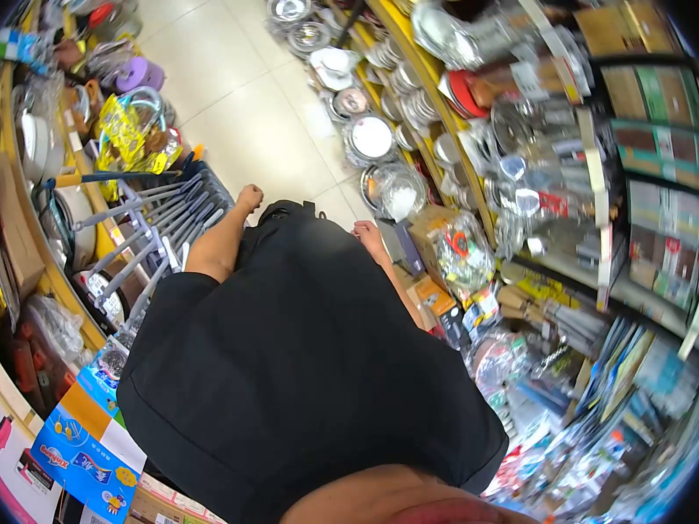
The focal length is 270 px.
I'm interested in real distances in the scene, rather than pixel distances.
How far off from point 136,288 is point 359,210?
44.61 inches

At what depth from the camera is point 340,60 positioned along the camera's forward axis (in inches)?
39.68

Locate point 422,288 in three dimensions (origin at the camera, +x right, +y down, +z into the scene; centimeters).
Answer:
(36.6, 13.0, 131.0)

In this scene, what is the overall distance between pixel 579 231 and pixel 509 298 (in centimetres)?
45.7

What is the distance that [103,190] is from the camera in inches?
23.60

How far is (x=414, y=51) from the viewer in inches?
27.44

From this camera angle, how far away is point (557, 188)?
62.3cm

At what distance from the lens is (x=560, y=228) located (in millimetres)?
717

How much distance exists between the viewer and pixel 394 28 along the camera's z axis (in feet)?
2.15

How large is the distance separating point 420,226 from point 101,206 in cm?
127.3

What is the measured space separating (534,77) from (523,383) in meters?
1.23

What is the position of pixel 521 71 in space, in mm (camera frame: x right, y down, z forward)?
(468, -506, 464)

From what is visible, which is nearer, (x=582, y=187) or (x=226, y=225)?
(x=226, y=225)

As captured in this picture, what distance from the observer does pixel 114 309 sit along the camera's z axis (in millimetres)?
460

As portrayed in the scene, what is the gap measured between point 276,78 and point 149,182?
2.785 feet

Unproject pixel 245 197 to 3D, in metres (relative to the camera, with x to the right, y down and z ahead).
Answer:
(-0.241, -0.151, 0.582)

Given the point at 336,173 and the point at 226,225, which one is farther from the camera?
the point at 336,173

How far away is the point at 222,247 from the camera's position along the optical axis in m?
0.41

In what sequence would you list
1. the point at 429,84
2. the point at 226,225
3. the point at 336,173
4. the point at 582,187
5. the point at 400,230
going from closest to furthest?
the point at 226,225 → the point at 582,187 → the point at 429,84 → the point at 400,230 → the point at 336,173

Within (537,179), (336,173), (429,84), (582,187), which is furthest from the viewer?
(336,173)

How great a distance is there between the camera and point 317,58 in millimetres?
1035

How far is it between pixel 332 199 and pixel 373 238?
0.79m
